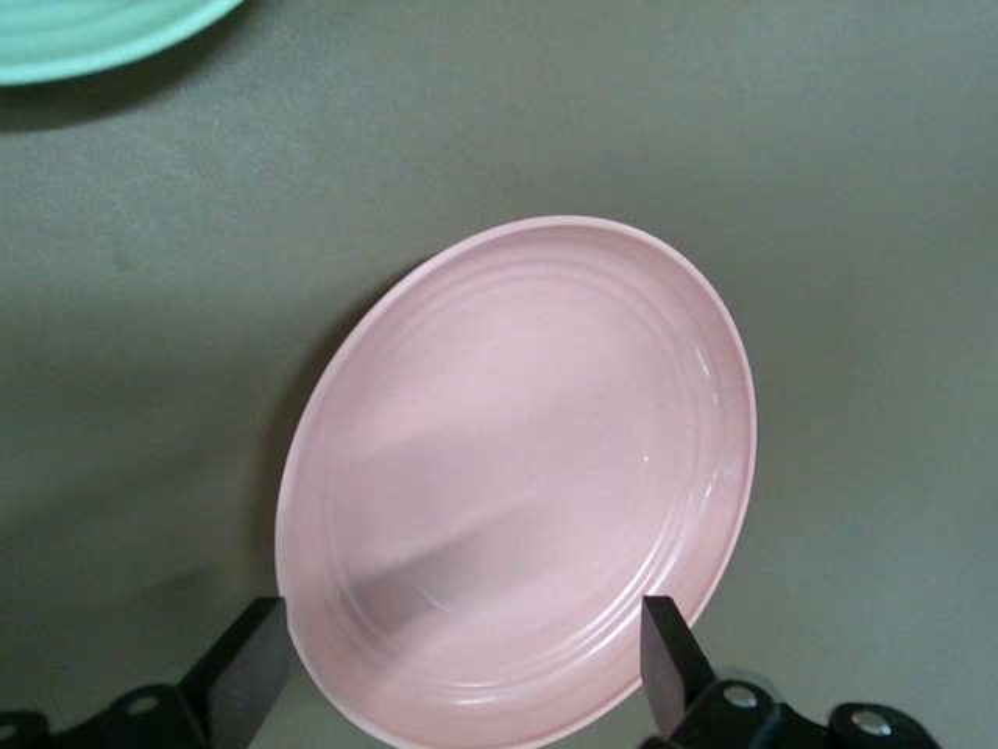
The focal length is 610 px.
### Move the end effector until it points at the pink plate at <521, 459> — how far in each direction, sideways and vertical?
(A) right: 1.7 cm / up: 2.7 cm
(B) right: 1.7 cm / down: 2.7 cm
(A) right: 1.7 cm / up: 2.7 cm

### need to line up on the green plate at <53, 39>, how much each way
(A) left: 9.3 cm / down: 14.2 cm
(B) left: 9.3 cm / up: 14.2 cm
(C) right: 9.3 cm / up: 14.2 cm
(D) right: 9.3 cm / down: 14.2 cm
(B) left: 9.3 cm / up: 14.2 cm

### Ignoring left-right and up-down, how far ahead of the fingers along the approach axis is the pink plate at <521, 459>?
(A) 6.9 cm
(B) 3.5 cm
(A) 6.9 cm

